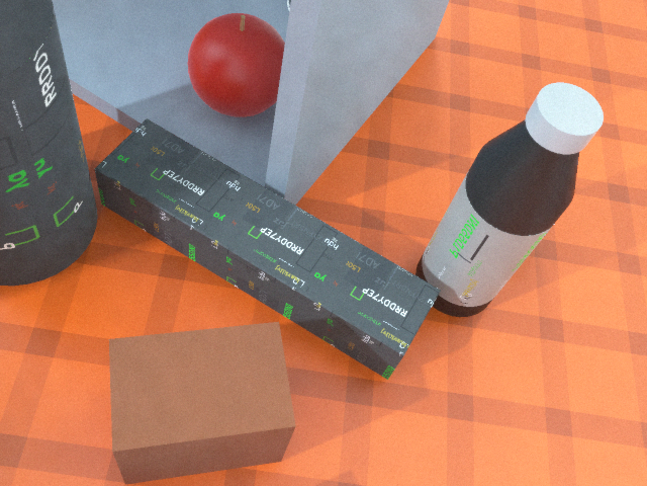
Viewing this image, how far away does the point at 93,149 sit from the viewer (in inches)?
17.64

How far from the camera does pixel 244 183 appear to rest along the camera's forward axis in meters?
0.41

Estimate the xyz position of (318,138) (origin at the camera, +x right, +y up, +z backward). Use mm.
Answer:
(-3, 61, -410)

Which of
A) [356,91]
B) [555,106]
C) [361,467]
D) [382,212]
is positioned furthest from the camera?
[382,212]

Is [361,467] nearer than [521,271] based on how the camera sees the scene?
Yes

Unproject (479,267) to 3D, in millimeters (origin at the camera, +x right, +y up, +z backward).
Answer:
(84, -13, -376)

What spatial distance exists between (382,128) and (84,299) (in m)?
0.23

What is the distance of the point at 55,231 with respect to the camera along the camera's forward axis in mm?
369

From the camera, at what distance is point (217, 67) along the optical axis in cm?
41.5

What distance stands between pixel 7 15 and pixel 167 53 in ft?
0.76

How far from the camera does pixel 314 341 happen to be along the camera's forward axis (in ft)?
1.32

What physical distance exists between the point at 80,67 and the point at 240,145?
0.395 ft

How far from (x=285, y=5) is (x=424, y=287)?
0.26 metres

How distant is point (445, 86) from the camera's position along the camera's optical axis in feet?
1.73

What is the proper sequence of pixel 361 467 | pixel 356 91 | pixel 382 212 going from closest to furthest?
pixel 361 467, pixel 356 91, pixel 382 212

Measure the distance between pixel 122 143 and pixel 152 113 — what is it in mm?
51

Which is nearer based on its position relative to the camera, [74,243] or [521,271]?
[74,243]

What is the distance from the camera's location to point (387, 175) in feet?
1.55

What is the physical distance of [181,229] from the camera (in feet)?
1.30

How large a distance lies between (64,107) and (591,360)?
0.33 m

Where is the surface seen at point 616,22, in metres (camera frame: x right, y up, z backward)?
(0.250, 0.188, -0.597)

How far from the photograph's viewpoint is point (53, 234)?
370 mm
